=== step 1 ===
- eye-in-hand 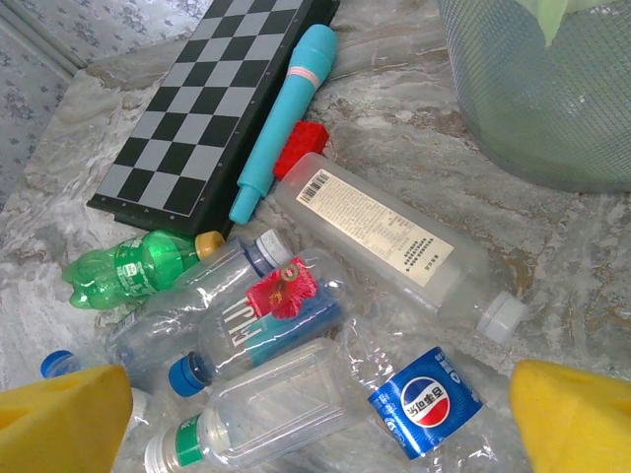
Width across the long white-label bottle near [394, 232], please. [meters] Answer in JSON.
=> {"value_m": 0.054}
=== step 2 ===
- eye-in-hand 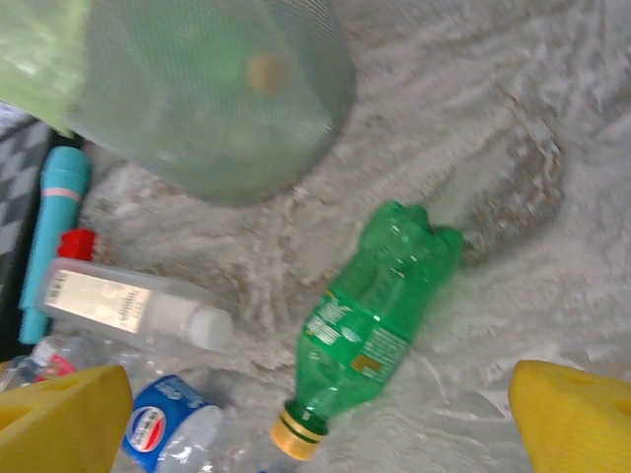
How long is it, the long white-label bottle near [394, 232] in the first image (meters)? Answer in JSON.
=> {"value_m": 0.201}
